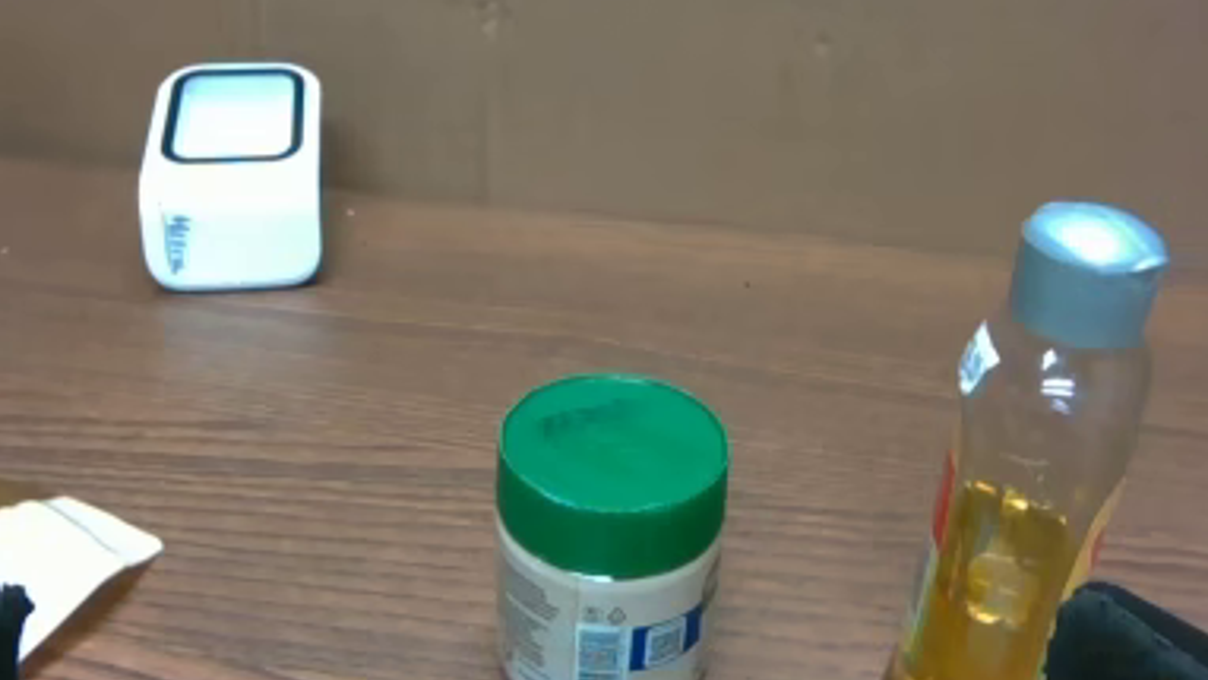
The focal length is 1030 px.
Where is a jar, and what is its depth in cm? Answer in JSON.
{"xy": [615, 450], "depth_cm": 28.4}
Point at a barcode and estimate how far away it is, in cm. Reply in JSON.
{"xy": [602, 640], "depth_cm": 28.0}
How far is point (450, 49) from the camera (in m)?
0.620
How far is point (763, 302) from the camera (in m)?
0.549
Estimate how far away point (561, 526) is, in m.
0.268
